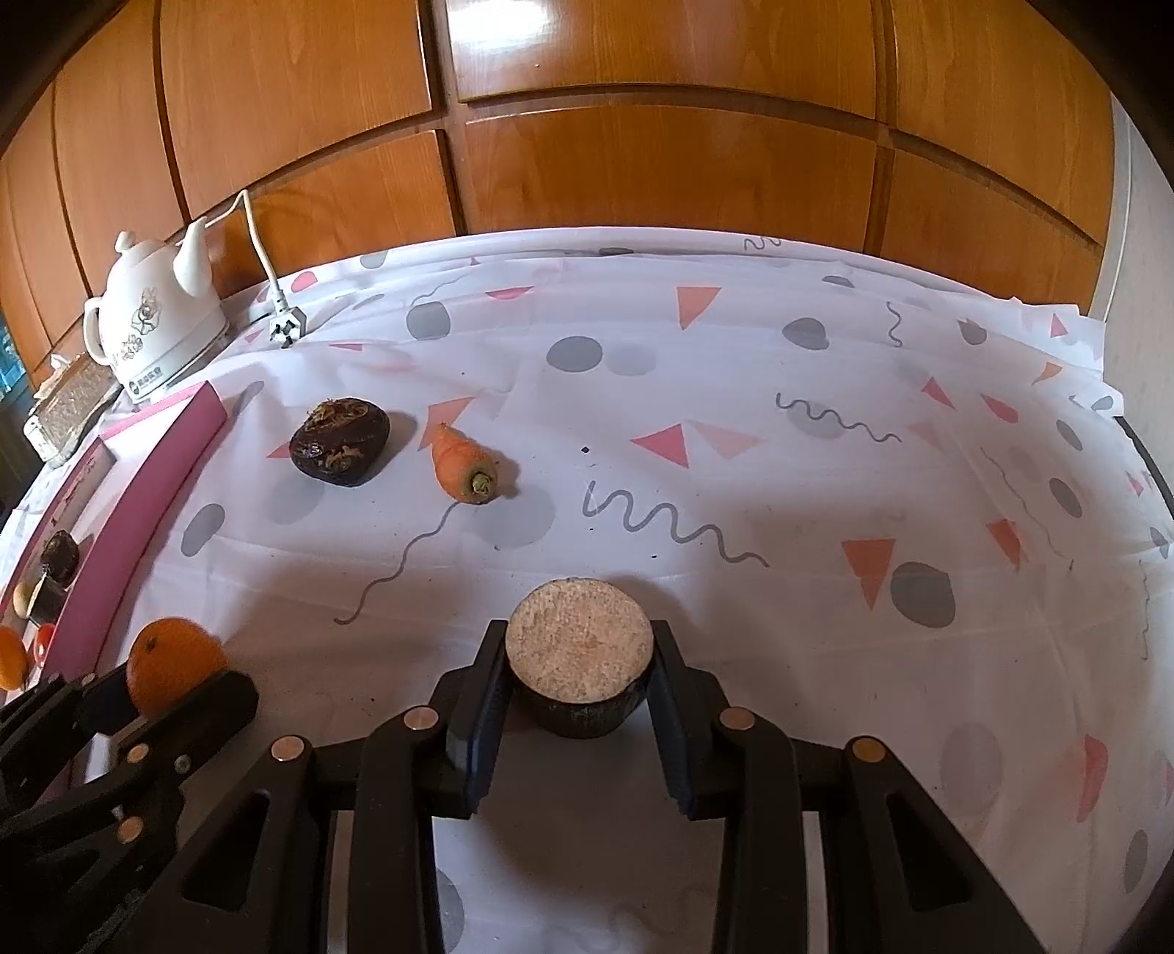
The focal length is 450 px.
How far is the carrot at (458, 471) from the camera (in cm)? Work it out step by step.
Real size ≈ 2.1 cm
Opposite edges: (445, 491), (477, 444)
Size in the image = √((477 − 445)² + (491 − 444)²) = 57 px
Depth = focal length × real size ÷ size in the image = 450 × 2.1 ÷ 57 = 16.6 cm
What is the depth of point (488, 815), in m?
0.093
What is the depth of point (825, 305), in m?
0.226
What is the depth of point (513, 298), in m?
0.245
